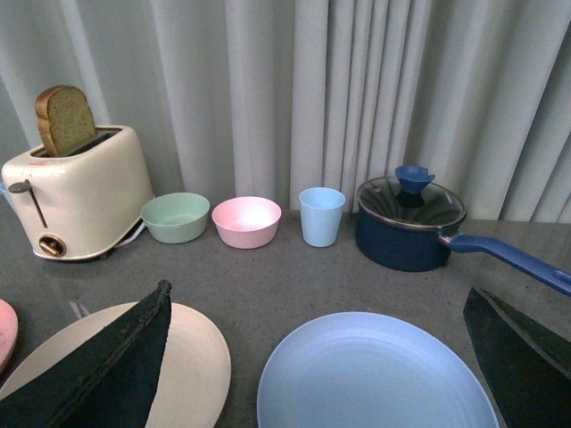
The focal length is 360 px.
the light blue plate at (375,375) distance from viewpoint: 15 inches
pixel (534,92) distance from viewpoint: 22 inches
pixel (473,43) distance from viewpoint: 21 inches
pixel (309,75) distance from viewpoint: 22 inches
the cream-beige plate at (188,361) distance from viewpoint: 15 inches
